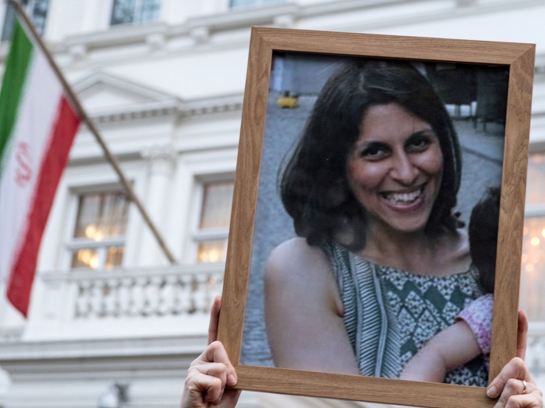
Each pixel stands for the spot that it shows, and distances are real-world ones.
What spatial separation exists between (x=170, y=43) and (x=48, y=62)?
4.12 meters

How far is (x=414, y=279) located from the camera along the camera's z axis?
2845 mm

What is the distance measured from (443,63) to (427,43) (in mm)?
74

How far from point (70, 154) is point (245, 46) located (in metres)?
2.73

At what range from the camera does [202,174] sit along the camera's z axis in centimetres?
1297

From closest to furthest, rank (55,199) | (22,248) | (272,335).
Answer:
(272,335) → (22,248) → (55,199)

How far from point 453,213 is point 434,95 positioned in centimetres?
34

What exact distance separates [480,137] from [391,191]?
0.96ft

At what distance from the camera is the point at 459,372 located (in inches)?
105

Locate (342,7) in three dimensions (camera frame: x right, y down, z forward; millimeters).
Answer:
(875, -2466, 12749)

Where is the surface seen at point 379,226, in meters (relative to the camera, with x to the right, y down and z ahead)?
(0.30, 0.06, 2.91)

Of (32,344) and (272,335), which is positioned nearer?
(272,335)

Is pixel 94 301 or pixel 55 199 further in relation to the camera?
pixel 55 199

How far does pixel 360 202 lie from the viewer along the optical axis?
2.91 m

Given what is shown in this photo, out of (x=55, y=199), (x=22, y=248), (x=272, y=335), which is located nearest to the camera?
(x=272, y=335)

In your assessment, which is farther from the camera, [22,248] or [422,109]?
[22,248]

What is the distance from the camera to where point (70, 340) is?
9934mm

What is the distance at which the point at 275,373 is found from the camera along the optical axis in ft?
8.76

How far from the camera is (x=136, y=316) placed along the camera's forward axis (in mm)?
10332

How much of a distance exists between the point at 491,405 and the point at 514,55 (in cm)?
96

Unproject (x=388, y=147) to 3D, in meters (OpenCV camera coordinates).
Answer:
(0.34, -0.16, 2.94)

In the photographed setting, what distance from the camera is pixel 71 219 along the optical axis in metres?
13.7

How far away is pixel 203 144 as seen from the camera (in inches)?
513
